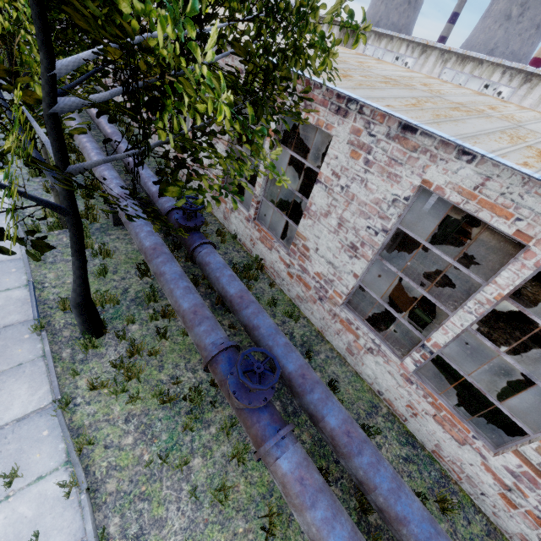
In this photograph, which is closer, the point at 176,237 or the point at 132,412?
the point at 132,412

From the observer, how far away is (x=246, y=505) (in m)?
4.24

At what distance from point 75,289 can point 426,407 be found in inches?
271

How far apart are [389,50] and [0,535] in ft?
111

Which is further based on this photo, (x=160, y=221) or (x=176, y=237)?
(x=176, y=237)

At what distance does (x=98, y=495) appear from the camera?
12.8 ft

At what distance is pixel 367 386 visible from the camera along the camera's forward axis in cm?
637

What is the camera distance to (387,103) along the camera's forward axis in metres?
4.78

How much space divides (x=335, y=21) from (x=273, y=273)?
31.9 meters

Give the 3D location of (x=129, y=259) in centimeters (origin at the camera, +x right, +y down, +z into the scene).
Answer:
(-383, -29, 736)

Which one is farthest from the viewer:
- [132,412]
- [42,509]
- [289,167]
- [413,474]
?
[289,167]

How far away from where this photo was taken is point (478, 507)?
5.07 meters

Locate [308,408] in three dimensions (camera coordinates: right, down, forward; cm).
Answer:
(64, 230, 450)

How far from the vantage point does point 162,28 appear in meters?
2.25

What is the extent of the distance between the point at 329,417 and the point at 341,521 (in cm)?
124

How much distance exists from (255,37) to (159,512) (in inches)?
240

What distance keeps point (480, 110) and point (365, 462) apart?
23.9ft

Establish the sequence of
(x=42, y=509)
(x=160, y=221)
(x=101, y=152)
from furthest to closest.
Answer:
(x=101, y=152) > (x=42, y=509) > (x=160, y=221)

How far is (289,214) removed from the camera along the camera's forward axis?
8.99m

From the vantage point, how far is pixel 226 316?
6801 mm

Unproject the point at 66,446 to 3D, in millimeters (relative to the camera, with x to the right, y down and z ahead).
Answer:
(-3166, 2734, 4195)

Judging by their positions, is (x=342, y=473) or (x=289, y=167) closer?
(x=342, y=473)

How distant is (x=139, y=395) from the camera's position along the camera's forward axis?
4.99 metres
